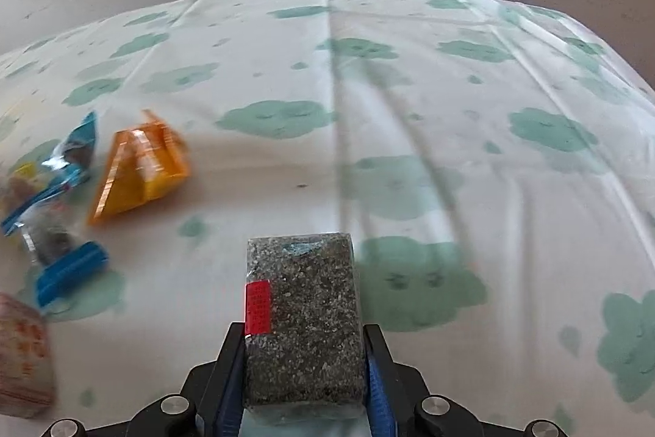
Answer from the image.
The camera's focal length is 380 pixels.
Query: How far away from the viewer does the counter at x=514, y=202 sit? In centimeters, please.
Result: about 16.7 centimeters
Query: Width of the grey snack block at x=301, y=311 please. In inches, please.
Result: about 1.3 inches
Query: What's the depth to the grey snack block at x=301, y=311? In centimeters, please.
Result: about 10.9 centimeters
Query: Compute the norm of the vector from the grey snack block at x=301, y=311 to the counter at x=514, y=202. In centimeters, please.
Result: about 12.7 centimeters
